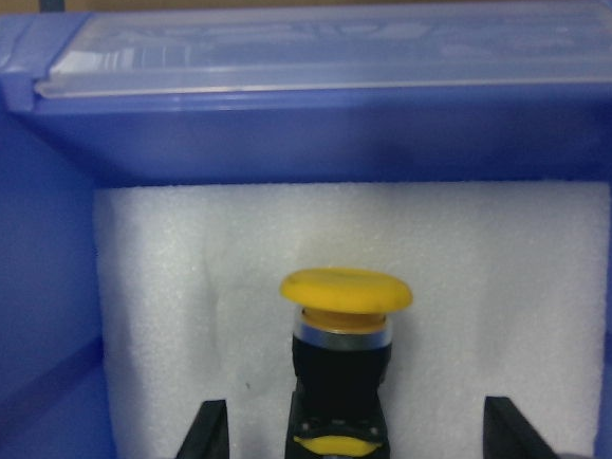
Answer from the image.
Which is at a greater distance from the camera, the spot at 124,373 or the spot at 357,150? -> Looking at the spot at 124,373 and the spot at 357,150, the one further back is the spot at 124,373.
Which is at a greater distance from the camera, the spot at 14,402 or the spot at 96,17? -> Looking at the spot at 14,402 and the spot at 96,17, the one further back is the spot at 96,17.
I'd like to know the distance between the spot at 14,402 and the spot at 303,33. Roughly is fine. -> The spot at 14,402 and the spot at 303,33 are 12 centimetres apart.
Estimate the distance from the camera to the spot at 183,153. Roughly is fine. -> From the lens, the spot at 183,153 is about 15 centimetres away.
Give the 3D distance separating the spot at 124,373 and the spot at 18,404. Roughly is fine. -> The distance separating the spot at 124,373 and the spot at 18,404 is roughly 4 centimetres.
